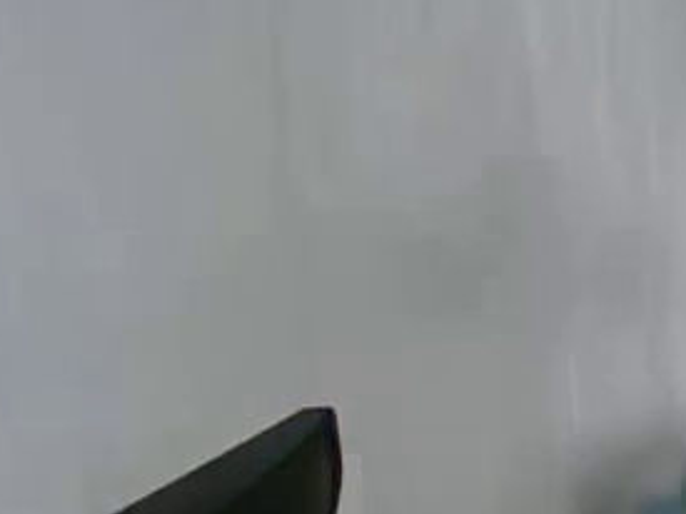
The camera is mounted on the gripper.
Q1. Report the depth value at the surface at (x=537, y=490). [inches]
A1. 10.6

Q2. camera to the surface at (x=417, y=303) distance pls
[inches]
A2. 10.9

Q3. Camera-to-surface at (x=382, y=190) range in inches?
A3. 10.9

